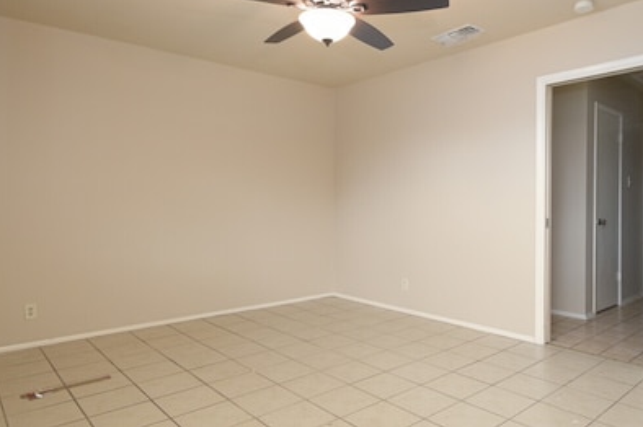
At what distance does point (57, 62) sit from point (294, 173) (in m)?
2.42

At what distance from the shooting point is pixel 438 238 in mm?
4510

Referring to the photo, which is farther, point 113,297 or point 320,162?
point 320,162

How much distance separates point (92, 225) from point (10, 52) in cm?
149

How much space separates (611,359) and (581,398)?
0.85m

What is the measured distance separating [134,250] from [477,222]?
3.17 metres

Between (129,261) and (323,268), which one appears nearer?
(129,261)

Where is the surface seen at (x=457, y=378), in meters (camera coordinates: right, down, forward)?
(0.93, 1.11, 3.02)

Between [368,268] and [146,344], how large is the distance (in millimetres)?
2377

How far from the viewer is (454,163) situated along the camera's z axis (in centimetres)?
431

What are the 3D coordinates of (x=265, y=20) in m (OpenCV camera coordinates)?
(-0.41, -1.51, 3.68)

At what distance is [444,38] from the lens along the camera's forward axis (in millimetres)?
3773

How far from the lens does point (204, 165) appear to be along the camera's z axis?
4.95 m

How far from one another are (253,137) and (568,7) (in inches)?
133

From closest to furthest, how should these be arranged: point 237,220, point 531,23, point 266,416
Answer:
1. point 266,416
2. point 531,23
3. point 237,220

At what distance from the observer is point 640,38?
287 centimetres

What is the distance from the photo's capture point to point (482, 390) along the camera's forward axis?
2.82 m

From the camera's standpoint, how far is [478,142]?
13.3ft

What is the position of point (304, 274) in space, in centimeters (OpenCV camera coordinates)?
(-16, 73, 566)

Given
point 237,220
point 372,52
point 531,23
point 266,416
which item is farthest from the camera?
point 237,220

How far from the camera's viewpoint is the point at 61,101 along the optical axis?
427 centimetres

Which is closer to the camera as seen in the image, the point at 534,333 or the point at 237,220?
the point at 534,333

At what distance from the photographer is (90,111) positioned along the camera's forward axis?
14.4 feet
